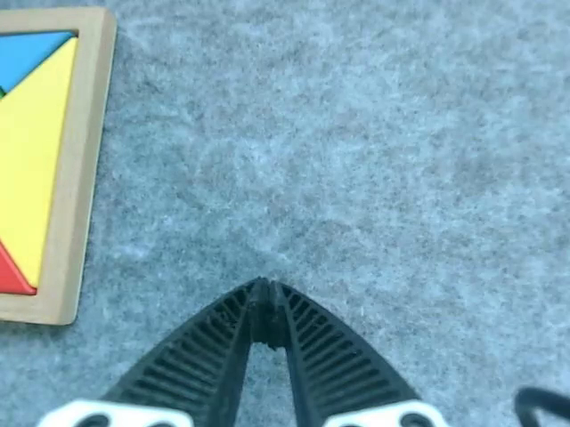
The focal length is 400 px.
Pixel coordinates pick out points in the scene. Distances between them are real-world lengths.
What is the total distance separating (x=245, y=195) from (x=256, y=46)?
0.186 ft

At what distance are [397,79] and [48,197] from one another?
130 millimetres

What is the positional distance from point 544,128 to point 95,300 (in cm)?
16.4

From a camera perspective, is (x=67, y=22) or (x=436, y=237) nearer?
(x=436, y=237)

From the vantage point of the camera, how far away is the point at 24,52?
0.153 m

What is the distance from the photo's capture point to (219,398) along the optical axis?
0.279 feet

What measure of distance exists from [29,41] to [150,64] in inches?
1.86

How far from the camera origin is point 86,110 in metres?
0.147

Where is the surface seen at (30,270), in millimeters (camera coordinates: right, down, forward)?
(-91, 20, 139)

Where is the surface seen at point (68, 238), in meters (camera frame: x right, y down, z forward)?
(-0.078, 0.009, 0.140)

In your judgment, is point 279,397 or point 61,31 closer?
point 279,397

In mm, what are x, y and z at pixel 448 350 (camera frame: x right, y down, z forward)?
(48, 43, 126)

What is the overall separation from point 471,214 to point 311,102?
0.067 meters

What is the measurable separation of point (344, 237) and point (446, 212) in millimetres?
34

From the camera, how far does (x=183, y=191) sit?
0.146 m

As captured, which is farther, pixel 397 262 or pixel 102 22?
pixel 102 22

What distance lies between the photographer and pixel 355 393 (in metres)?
0.084

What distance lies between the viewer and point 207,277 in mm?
140

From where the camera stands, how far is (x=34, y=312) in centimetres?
13.7

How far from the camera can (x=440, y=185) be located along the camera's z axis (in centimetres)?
13.3

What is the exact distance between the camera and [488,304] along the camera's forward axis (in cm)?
12.6
